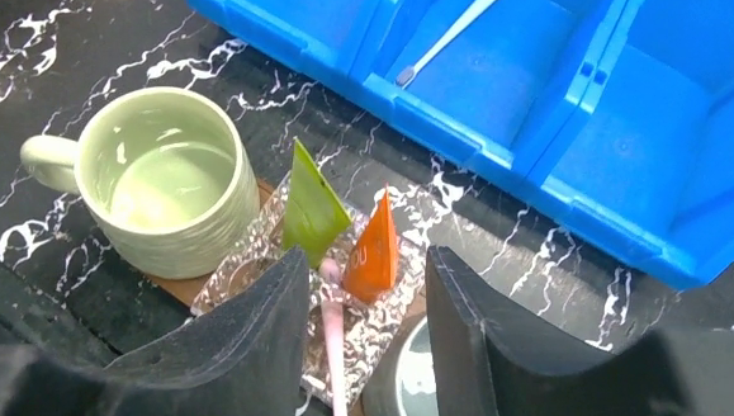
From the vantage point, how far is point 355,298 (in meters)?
0.30

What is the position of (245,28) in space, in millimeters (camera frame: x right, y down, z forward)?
(-97, -143, 432)

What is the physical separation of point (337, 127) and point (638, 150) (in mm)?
272

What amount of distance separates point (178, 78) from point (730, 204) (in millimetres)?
440

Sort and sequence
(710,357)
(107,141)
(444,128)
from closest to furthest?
(710,357) → (107,141) → (444,128)

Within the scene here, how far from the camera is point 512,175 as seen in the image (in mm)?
410

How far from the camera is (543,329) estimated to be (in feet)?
0.29

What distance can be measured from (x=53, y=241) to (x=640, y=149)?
48.8 cm

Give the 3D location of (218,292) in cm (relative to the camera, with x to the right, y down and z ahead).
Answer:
(-7.9, 4.5, 29.6)

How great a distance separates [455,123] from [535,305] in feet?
0.51

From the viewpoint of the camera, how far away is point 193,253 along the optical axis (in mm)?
326

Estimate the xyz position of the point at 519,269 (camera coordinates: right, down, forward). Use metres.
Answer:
(0.121, 0.049, 0.438)

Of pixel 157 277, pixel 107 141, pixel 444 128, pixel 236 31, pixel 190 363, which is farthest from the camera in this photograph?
pixel 236 31

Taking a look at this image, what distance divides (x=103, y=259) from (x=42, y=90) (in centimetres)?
15.1

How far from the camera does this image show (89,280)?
1.283 feet

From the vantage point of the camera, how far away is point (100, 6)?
1.529 ft

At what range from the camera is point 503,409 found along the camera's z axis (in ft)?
0.22

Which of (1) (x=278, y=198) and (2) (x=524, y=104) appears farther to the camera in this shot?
(2) (x=524, y=104)

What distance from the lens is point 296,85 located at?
1.531 ft

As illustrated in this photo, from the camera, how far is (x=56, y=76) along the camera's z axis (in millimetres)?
439

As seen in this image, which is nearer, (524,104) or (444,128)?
(444,128)

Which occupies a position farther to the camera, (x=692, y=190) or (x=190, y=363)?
(x=692, y=190)

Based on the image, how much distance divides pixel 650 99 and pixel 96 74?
1.619 ft
